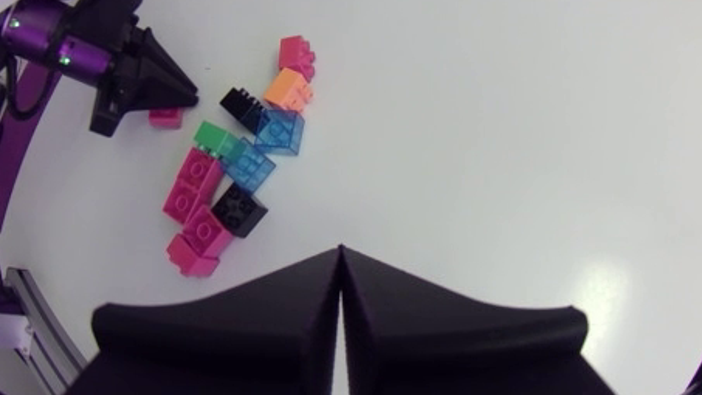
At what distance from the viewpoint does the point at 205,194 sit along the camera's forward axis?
0.904ft

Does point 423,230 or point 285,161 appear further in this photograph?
point 285,161

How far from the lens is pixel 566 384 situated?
45mm

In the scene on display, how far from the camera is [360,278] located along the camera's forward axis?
9.5 centimetres

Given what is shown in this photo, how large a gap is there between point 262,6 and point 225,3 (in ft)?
0.188

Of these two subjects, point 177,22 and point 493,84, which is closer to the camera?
point 493,84

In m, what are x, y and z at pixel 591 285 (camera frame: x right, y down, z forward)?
(0.176, 0.070, 0.212)

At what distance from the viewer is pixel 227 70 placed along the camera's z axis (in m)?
0.322

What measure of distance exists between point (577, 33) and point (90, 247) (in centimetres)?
55.0

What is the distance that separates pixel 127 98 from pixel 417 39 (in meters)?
0.250

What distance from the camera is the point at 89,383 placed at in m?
0.039

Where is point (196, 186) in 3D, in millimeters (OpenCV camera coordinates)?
(-132, -7, 281)

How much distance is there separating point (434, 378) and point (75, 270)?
434 mm

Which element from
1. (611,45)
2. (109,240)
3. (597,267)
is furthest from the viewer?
(109,240)

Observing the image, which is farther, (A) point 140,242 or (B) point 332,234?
(A) point 140,242

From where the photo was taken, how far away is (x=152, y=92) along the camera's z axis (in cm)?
25.6

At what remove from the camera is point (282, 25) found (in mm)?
320

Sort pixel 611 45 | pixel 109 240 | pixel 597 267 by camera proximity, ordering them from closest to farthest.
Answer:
1. pixel 597 267
2. pixel 611 45
3. pixel 109 240

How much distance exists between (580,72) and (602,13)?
9.0cm

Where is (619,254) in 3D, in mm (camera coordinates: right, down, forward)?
(204, 49, 210)

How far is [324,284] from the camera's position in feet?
0.294

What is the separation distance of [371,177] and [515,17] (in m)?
0.201

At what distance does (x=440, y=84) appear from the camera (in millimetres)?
270
